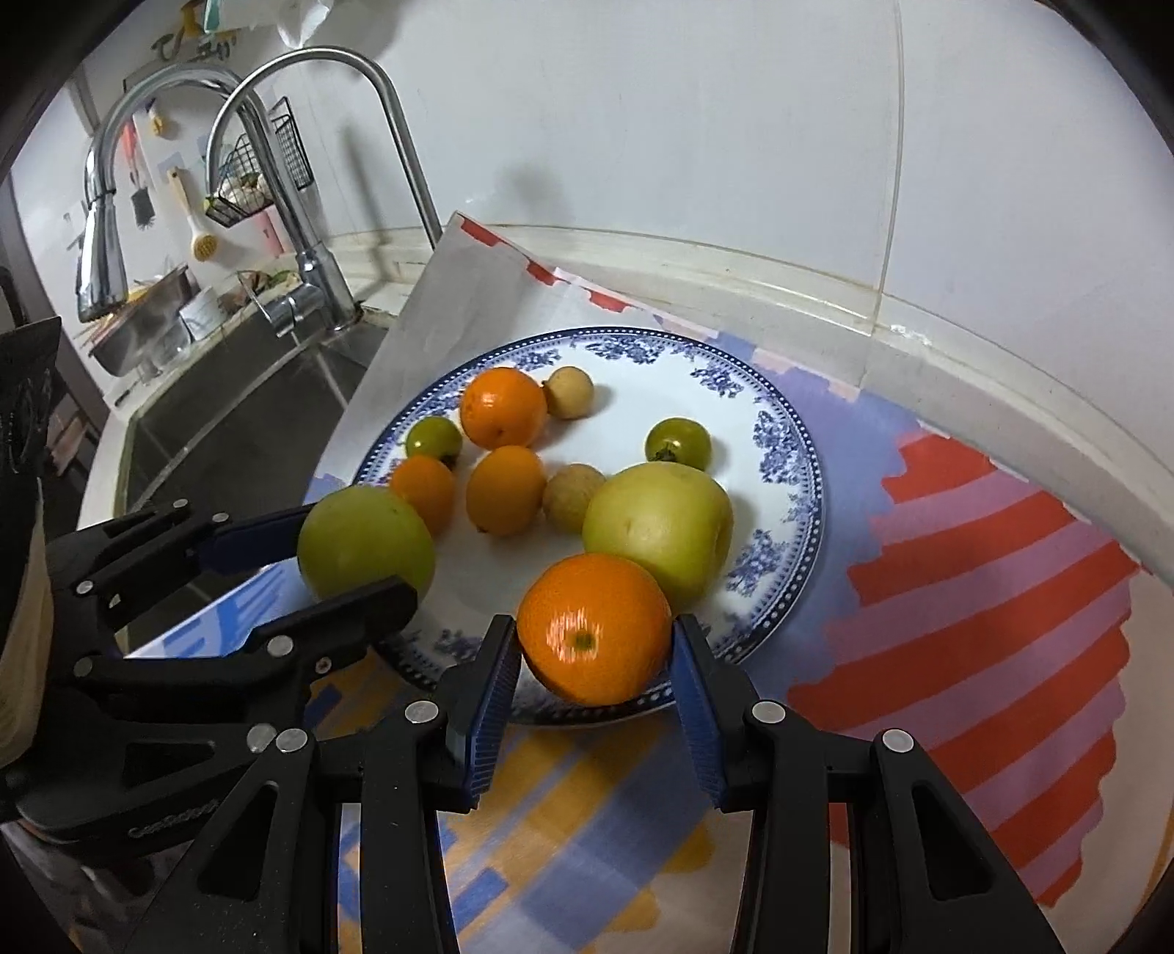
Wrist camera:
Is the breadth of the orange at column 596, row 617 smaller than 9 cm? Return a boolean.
true
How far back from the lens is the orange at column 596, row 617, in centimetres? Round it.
10 cm from the camera.
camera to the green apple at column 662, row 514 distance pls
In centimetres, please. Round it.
13 cm.
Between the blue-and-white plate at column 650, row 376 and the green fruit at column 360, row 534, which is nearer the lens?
The closer one is the green fruit.
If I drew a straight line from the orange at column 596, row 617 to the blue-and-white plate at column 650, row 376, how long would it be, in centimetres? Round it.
Approximately 16 cm.
